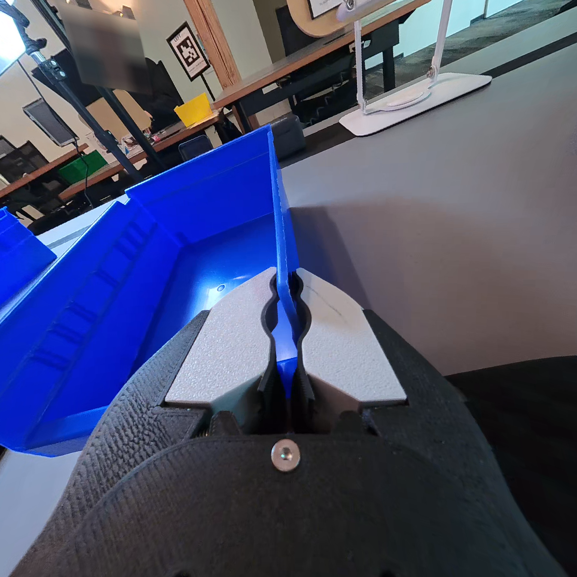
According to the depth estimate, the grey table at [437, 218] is 0.232 m from the camera.
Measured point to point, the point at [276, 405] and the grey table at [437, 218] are 0.221 m apart.
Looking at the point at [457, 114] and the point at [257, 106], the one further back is the point at [257, 106].
